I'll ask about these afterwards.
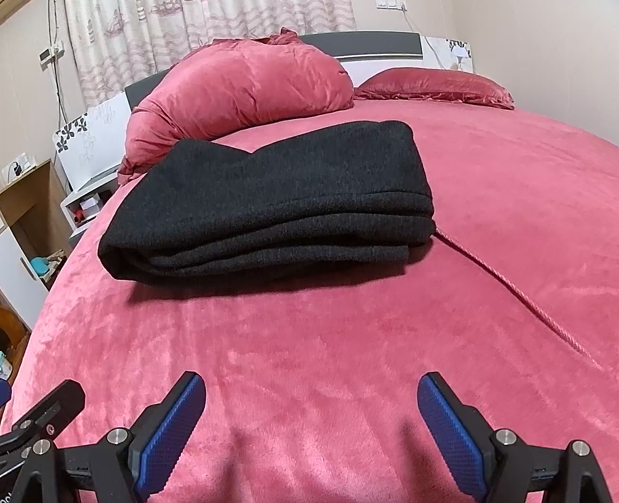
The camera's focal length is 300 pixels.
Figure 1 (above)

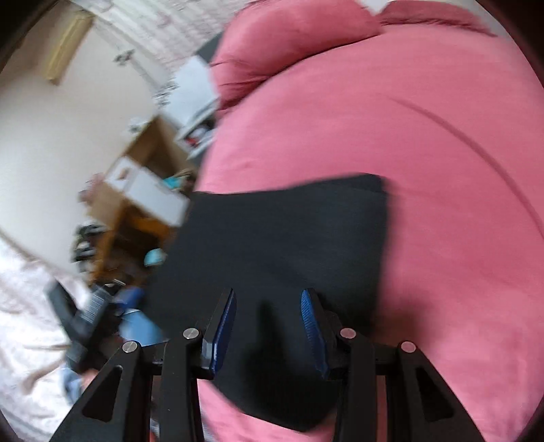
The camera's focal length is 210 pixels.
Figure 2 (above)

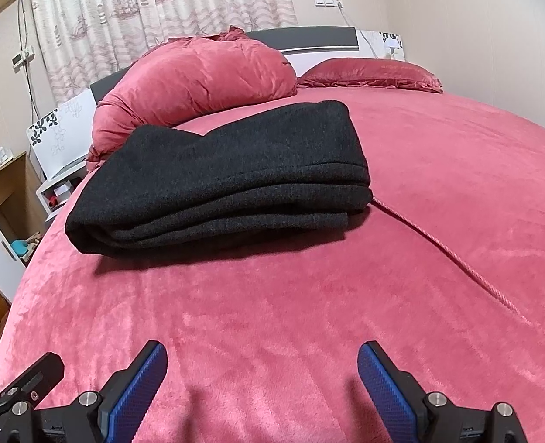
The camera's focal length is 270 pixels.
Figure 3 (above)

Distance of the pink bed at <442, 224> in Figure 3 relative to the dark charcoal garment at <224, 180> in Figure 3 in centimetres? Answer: around 19.6cm
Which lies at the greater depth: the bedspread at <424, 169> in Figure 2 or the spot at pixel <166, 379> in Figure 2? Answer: the bedspread at <424, 169> in Figure 2
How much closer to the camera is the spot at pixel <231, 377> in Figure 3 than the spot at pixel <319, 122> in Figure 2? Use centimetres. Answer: 17.8cm
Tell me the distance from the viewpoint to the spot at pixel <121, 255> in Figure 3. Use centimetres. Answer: around 24.0cm
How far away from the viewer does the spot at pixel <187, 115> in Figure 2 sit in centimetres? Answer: around 144.4cm
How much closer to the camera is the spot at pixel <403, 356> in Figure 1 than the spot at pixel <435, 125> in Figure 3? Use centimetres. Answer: 27.9cm
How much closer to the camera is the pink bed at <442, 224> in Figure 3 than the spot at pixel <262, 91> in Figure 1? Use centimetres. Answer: 64.4cm
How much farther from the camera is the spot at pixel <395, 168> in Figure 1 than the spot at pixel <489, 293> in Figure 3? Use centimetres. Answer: 7.9cm
